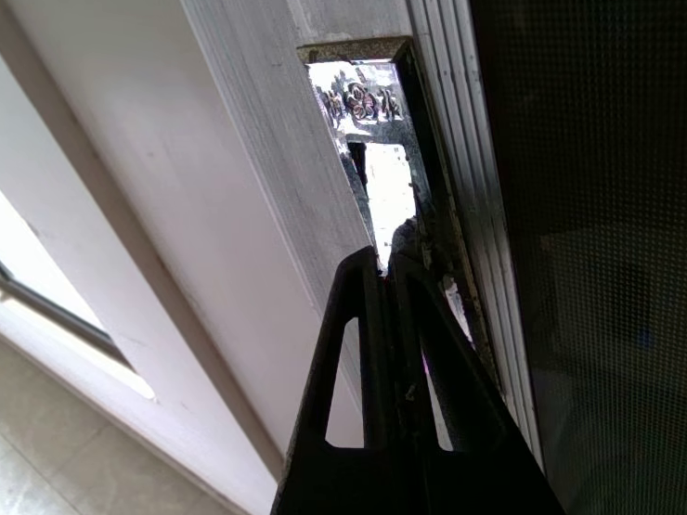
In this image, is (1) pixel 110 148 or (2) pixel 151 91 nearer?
(2) pixel 151 91

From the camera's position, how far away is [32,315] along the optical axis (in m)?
1.996

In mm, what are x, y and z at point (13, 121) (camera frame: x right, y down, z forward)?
(-467, -193, 852)

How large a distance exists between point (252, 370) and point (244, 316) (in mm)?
152

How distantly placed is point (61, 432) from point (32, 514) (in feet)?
1.097

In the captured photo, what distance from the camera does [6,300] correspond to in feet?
6.944

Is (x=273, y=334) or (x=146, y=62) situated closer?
(x=146, y=62)

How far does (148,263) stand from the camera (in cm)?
92.8

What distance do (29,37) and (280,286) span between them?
42.7 cm

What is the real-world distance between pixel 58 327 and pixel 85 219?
1.097 m

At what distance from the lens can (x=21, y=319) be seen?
213.2 centimetres

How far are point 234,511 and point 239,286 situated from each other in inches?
47.06

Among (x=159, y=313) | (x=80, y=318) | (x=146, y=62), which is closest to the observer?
(x=146, y=62)

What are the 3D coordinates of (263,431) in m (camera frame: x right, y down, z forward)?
(-0.157, 0.340, 1.155)

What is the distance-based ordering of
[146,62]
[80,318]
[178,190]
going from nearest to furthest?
[146,62], [178,190], [80,318]

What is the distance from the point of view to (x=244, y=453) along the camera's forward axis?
122.7 centimetres

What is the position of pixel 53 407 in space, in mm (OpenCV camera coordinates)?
(-1172, 607, 2379)

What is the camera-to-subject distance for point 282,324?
785 millimetres

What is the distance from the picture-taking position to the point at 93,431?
220.4cm

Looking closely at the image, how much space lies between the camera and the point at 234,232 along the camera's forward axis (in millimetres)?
709

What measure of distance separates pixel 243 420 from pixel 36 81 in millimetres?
671

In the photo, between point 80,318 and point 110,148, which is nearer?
point 110,148

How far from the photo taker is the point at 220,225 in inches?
28.54
